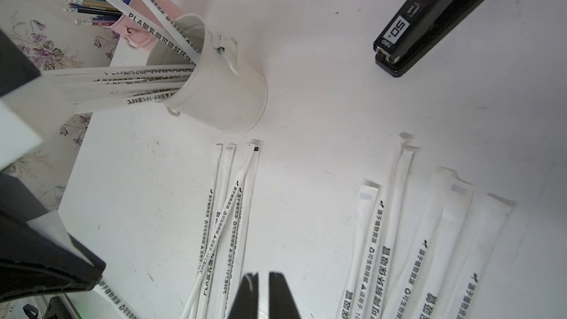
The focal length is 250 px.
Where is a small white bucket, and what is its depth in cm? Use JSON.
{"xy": [221, 96], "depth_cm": 26.8}
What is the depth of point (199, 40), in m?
0.297
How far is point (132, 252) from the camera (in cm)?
40.0
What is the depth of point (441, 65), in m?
0.226
